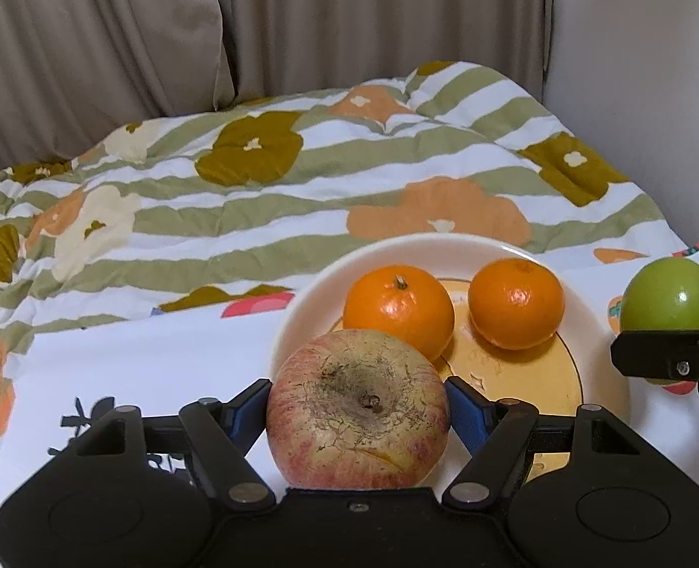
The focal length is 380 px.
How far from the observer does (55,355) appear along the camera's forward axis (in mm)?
248

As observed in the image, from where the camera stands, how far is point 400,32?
97.8 centimetres

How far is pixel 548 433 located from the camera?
86 millimetres

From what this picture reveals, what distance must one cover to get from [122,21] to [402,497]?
1.27 m

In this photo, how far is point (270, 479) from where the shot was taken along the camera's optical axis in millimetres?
173

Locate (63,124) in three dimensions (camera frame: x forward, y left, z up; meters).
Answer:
(0.975, 1.042, 0.593)

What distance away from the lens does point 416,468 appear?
10.9cm

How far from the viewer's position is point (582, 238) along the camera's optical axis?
1.684 feet

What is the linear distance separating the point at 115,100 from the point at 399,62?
3.059ft

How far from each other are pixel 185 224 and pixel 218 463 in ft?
2.15

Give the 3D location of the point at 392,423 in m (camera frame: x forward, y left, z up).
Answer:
(0.112, -0.013, -0.044)

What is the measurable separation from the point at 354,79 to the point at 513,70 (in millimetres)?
565

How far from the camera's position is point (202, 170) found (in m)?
0.75

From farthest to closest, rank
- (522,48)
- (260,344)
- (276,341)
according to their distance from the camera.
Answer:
1. (522,48)
2. (260,344)
3. (276,341)

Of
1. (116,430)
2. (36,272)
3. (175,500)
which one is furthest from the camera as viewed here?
(36,272)

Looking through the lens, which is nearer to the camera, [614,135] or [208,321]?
[208,321]

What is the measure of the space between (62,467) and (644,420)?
0.904ft

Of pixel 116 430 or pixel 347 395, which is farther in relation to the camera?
pixel 347 395

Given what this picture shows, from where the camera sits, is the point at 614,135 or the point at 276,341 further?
the point at 614,135

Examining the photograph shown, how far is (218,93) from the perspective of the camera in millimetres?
931

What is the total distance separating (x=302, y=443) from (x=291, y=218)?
1.747ft

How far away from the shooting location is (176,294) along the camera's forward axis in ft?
1.82

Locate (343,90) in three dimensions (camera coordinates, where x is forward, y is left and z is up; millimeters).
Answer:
(1046, 21, 597)
